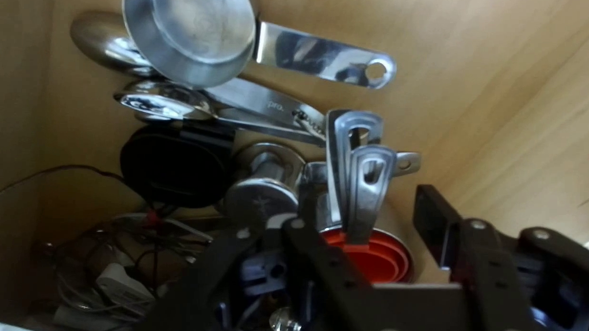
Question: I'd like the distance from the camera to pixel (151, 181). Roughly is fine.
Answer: 221 millimeters

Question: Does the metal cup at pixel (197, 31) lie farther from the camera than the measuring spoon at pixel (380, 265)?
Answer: no

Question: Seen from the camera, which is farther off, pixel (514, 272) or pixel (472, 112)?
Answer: pixel (472, 112)

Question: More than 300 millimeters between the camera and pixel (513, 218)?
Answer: no

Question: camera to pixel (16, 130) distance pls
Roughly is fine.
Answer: 190 millimeters

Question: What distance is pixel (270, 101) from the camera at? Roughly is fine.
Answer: 192 millimeters

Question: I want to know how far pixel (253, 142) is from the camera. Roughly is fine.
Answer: 215 millimeters

